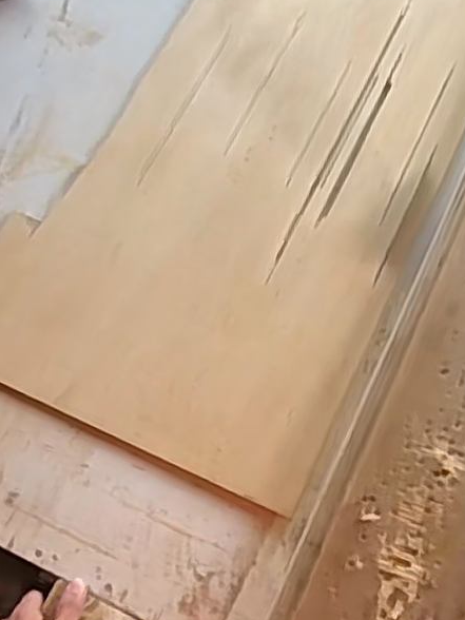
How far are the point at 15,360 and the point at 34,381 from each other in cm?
3.0

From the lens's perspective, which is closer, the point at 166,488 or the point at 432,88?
the point at 166,488

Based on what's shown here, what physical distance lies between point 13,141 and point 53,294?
21.4 cm

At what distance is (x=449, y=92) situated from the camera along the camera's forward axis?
2.875 feet

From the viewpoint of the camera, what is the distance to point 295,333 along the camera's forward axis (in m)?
0.750

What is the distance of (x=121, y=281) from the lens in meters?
0.773

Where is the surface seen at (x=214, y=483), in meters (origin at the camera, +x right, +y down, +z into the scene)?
(-0.017, 0.166, 0.690)

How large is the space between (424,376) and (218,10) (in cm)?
52.9

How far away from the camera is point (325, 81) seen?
2.901ft

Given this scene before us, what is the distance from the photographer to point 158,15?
0.938m

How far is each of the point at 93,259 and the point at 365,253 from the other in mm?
288

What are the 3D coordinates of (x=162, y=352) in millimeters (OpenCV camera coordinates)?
(-70, 44, 740)

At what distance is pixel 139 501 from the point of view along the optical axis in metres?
0.687

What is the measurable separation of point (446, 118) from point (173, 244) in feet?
1.147

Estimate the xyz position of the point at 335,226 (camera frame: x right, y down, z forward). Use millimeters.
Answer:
(112, -90, 802)

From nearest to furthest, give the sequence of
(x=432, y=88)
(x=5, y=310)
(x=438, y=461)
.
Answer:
(x=438, y=461) < (x=5, y=310) < (x=432, y=88)

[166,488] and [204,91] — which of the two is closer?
[166,488]

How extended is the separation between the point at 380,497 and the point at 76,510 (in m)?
0.285

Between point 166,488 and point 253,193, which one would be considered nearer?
point 166,488

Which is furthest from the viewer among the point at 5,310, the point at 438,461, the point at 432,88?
the point at 432,88

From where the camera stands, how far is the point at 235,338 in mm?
747

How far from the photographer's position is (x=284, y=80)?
889 mm

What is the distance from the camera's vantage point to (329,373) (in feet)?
2.389
